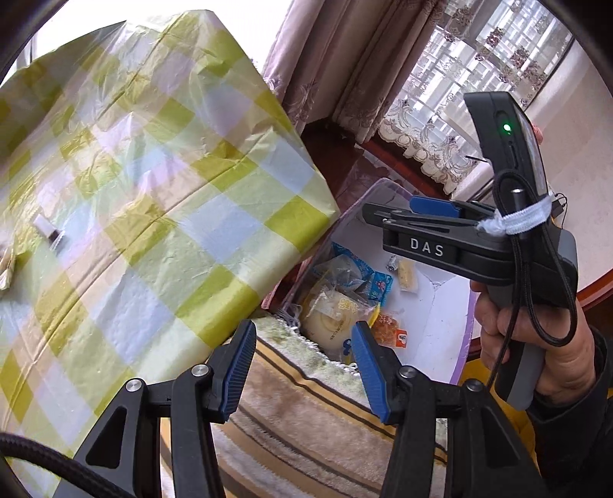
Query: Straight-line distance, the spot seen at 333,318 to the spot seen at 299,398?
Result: About 139 mm, straight-line.
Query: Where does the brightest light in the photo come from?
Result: The brightest light comes from the windows at the top of the photo.
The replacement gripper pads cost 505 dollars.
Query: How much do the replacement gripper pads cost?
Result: The replacement gripper pads cost 505 dollars.
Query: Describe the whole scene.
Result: A table with a green, blue and white checked cloth stands on the left, near curtained windows. On the right, a hand holds a black gripper device marked DAS over a white bin containing wrapped items and plastic bags. Two black gripper fingers with blue pads reach in from the bottom of the photo, above a brown and beige striped fabric.
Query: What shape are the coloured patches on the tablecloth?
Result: Squares and rectangles
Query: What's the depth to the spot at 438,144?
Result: Maybe 1221 mm.
